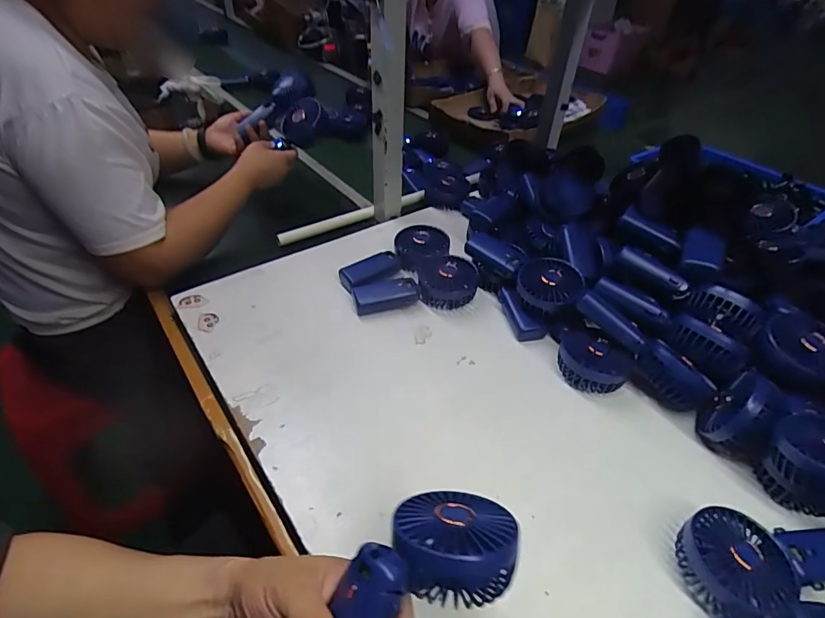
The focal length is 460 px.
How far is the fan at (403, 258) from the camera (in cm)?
71.1
